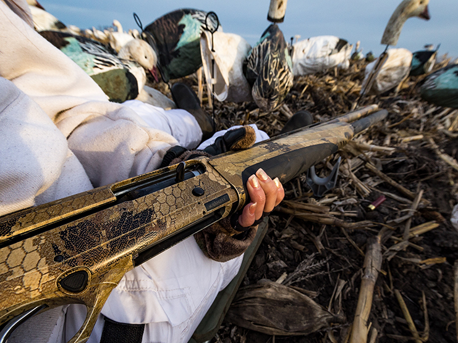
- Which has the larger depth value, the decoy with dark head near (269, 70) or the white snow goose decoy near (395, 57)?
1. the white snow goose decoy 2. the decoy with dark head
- 1
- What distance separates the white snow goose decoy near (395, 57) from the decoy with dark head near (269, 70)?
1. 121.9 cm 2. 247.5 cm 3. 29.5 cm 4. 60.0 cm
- 4
